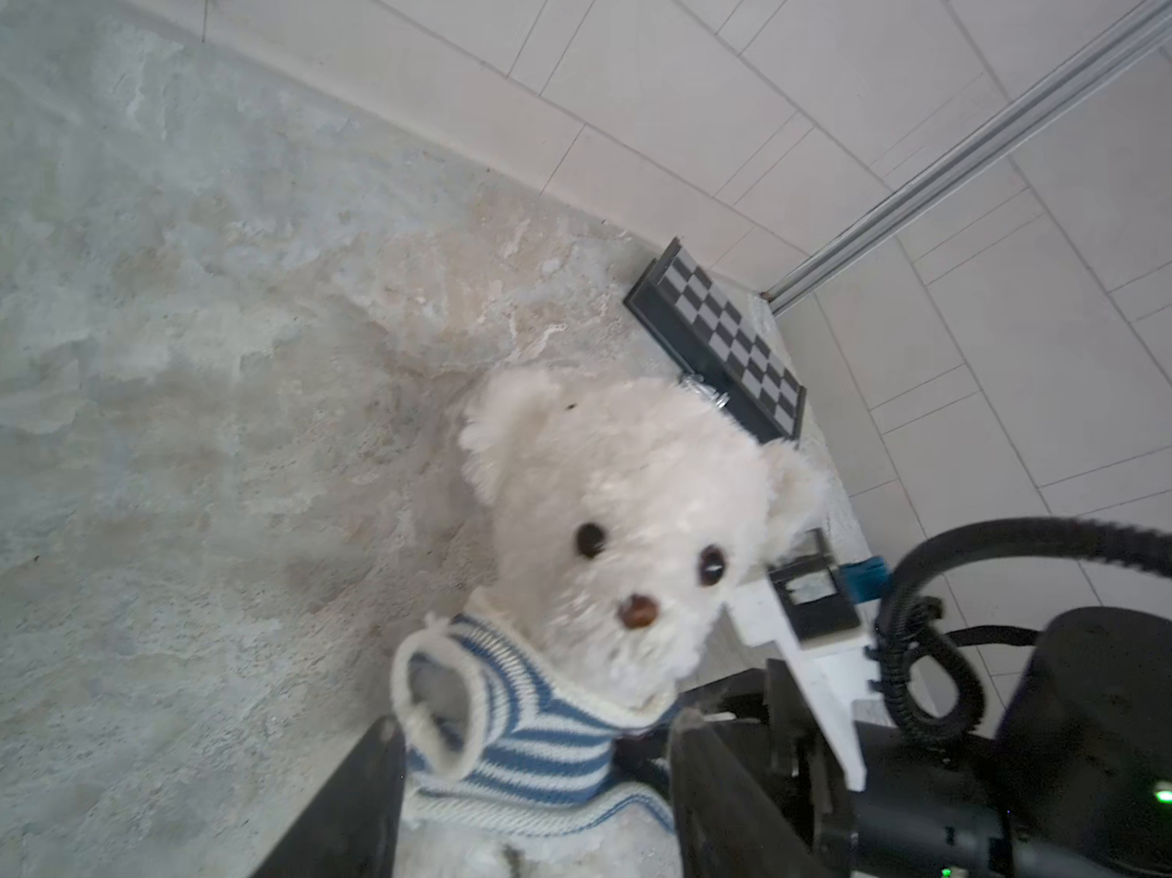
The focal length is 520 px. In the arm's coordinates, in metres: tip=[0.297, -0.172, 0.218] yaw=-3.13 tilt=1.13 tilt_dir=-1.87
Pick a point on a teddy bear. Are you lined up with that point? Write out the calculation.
Teddy bear: pixel (636, 499)
Spot straight below the gripper: (283, 786)
Error right in the picture ≈ 0.062 m
Error up in the picture ≈ 0.074 m
Picture right, in the arm's axes = (cos(yaw), sin(yaw)) = (cos(-3.13), sin(-3.13)) = (-1.000, -0.012)
Picture up, in the arm's axes = (-sin(yaw), cos(yaw)) = (0.012, -1.000)
Move = error right * picture right + error up * picture up = 0.062 * (-1.000, -0.012) + 0.074 * (0.012, -1.000) = (-0.061, -0.075) m
New position = tip + move = (0.297, -0.172) + (-0.061, -0.075) = (0.236, -0.247) m
Distance to move = sqrt((-0.061)^2 + (-0.075)^2) = 0.097 m
Lined up (within 0.02 m)? 0.097 >= 0.02, so no
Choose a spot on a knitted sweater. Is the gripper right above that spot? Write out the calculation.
Knitted sweater: pixel (542, 718)
Spot straight below the gripper: (283, 786)
Error right in the picture ≈ 0.057 m
Error up in the picture ≈ 0.015 m
Picture right, in the arm's axes = (cos(yaw), sin(yaw)) = (cos(-3.13), sin(-3.13)) = (-1.000, -0.012)
Picture up, in the arm's axes = (-sin(yaw), cos(yaw)) = (0.012, -1.000)
Move = error right * picture right + error up * picture up = 0.057 * (-1.000, -0.012) + 0.015 * (0.012, -1.000) = (-0.057, -0.016) m
New position = tip + move = (0.297, -0.172) + (-0.057, -0.016) = (0.240, -0.188) m
Distance to move = sqrt((-0.057)^2 + (-0.016)^2) = 0.059 m
Lined up (within 0.02 m)? 0.059 >= 0.02, so no
